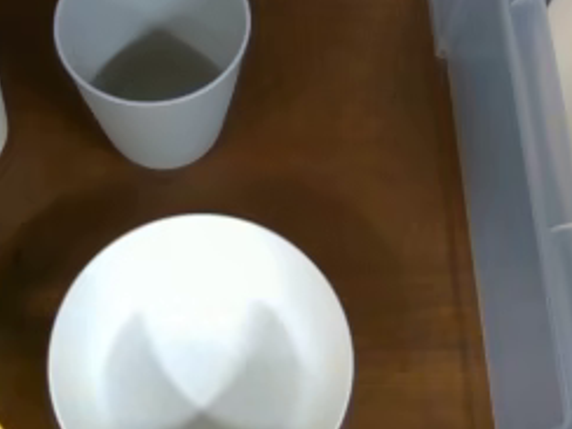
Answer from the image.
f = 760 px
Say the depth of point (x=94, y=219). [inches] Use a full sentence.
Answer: The depth of point (x=94, y=219) is 14.2in.
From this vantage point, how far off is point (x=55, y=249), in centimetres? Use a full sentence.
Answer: In this image, the depth of point (x=55, y=249) is roughly 35.3cm.
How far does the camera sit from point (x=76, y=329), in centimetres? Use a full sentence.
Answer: Point (x=76, y=329) lies at roughly 30.8cm from the camera.
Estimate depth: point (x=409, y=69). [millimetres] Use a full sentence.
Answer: The range from the camera to point (x=409, y=69) is 406mm.
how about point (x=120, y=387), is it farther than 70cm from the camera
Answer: No.
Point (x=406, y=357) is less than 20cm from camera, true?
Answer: No.
